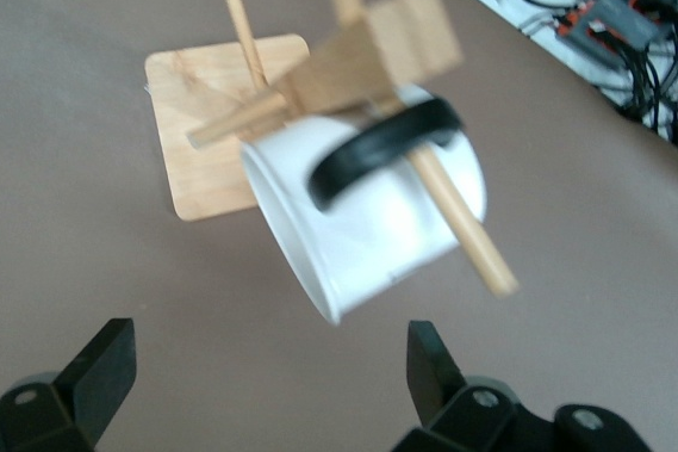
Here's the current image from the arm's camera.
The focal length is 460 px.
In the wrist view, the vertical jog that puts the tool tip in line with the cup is thirty-seven millimetres up.
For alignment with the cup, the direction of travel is right.
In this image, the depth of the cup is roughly one hundred eighty-seven millimetres.
